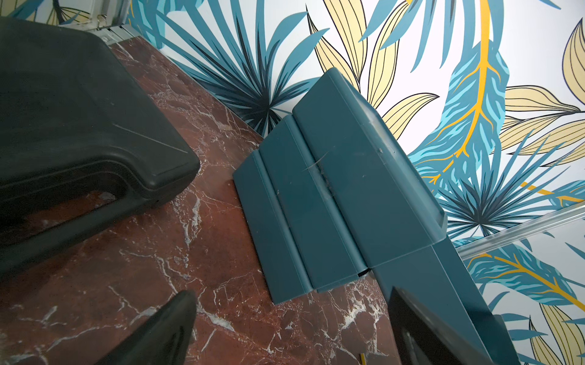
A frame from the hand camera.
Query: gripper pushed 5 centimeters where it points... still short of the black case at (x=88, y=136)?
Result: Yes.
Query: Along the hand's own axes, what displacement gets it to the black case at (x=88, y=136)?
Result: 17.0 centimeters left, 4.3 centimeters up, 10.6 centimeters forward.
